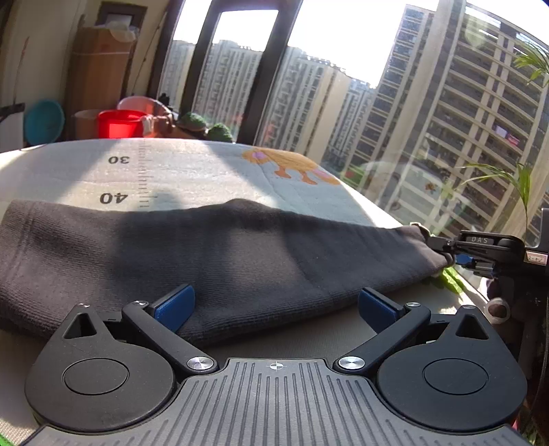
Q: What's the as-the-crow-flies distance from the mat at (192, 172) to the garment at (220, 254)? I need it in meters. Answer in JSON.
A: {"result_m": 0.177}
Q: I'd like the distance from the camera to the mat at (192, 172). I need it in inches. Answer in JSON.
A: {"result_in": 12.7}
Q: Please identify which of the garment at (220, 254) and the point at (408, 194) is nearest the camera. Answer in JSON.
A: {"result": "garment at (220, 254)"}
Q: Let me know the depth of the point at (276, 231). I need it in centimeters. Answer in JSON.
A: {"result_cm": 23.6}
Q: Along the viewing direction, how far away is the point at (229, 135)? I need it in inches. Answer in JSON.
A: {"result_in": 54.1}
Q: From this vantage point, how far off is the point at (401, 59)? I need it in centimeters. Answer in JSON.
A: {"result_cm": 86.2}
